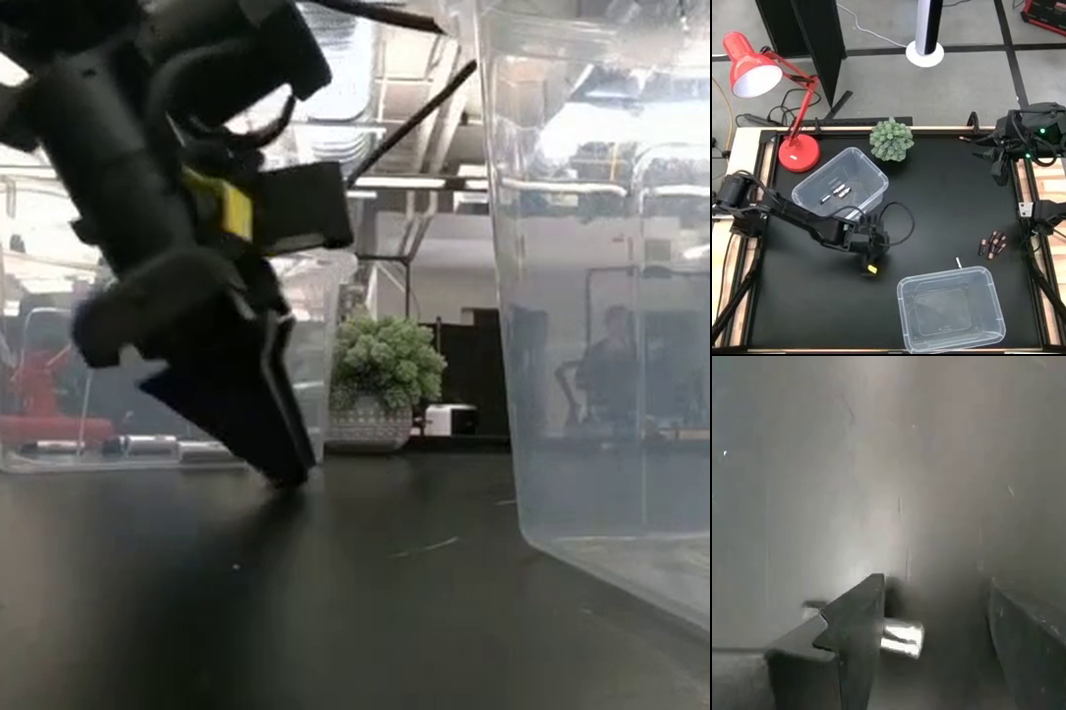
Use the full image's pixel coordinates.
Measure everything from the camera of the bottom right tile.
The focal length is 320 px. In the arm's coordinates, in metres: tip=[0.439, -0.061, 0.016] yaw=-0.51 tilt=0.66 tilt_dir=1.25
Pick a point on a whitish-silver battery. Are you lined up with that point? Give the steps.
Whitish-silver battery: at (904, 639)
Where the gripper would land, going straight down: (937, 592)
Offset right in the picture ~ -0.013 m
Offset up in the picture ~ -0.016 m
Picture right, in the arm's axes = (cos(yaw), sin(yaw)) = (cos(-0.51), sin(-0.51)) = (0.873, -0.488)
Picture up, in the arm's axes = (-sin(yaw), cos(yaw)) = (0.488, 0.873)
Move = offset right * picture right + offset up * picture up = -0.013 * (0.873, -0.488) + (-0.016) * (0.488, 0.873) = (-0.019, -0.008) m
Target = tip + move = (0.439, -0.061) + (-0.019, -0.008) = (0.420, -0.069) m
Length of the move = sqrt((-0.019)**2 + (-0.008)**2) = 0.021 m
Lined up (within 0.02 m)? 0.021 >= 0.02, so no
